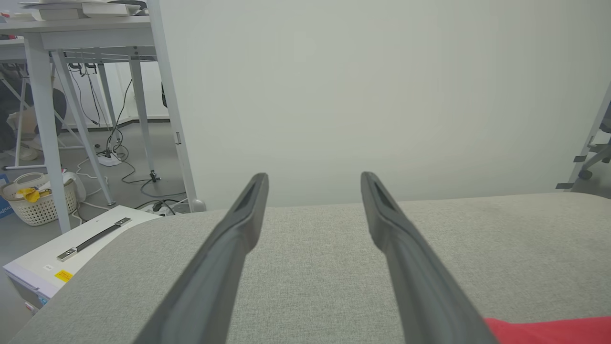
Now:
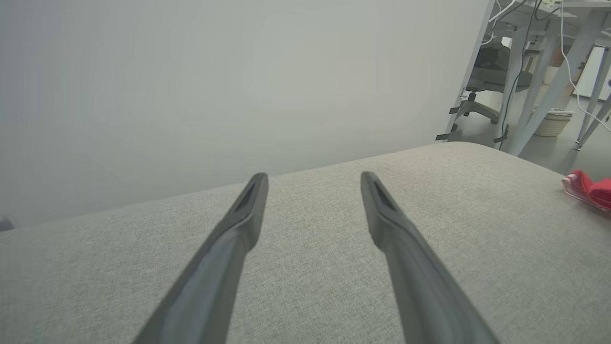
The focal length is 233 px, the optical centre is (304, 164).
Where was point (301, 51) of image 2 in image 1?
[420, 106]
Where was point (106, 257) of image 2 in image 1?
[300, 234]
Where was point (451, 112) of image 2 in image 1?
[576, 160]
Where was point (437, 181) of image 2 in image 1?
[547, 227]
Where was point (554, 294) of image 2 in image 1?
out of view
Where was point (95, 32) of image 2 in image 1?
[287, 98]
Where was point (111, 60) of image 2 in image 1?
[292, 114]
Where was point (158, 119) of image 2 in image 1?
[310, 152]
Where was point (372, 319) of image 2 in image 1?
[476, 305]
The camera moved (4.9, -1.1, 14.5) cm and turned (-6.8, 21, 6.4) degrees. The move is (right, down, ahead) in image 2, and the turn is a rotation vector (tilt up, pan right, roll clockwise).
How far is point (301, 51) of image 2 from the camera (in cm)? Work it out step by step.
In image 1: (420, 106)
Lens distortion: small
With the camera's turn undone = (420, 106) rotated by (6.8, -21, -6.4) degrees = (321, 75)
Shift in y = 75 − 51 = 24 px
Pixels from centre = 75 − 164 = -89 px
Depth = (focal length × move down − pixels from centre × move ahead) ÷ shift = (233 × (-1.1) − (-89) × 14.5) ÷ 24 = (-256.3 − (-1290.5)) ÷ 24 = 1034.2 ÷ 24 = 43.1 cm
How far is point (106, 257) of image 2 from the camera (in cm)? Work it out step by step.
In image 1: (300, 234)
Lens distortion: too large to triangulate
Estimated depth ≈ 19.9 cm
